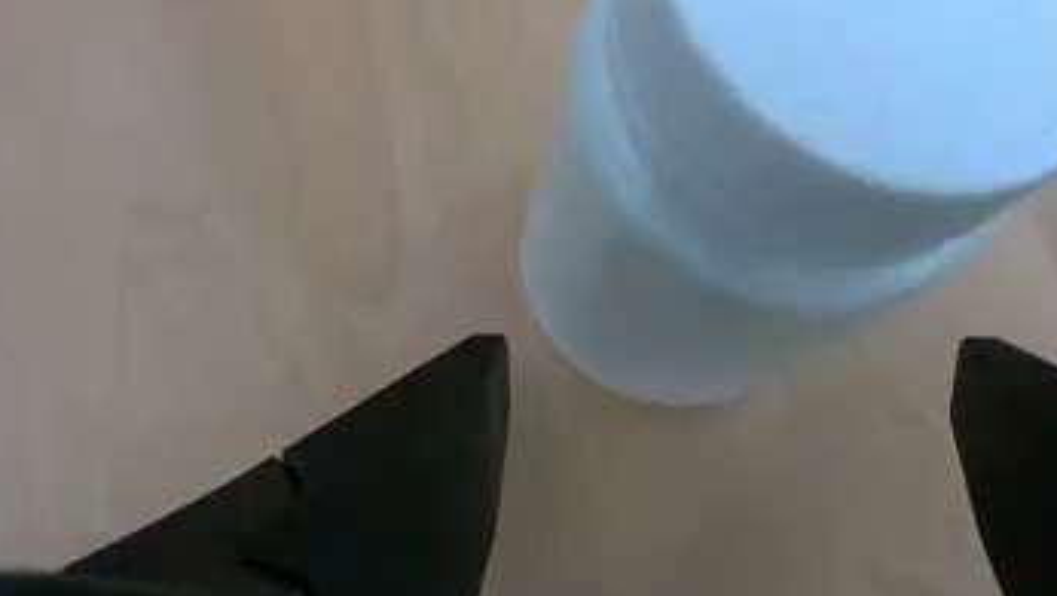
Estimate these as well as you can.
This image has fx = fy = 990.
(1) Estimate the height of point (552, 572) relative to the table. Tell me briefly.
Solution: Its height is 0.0 cm.
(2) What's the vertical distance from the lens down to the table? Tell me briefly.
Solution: It's 11.9 cm up.
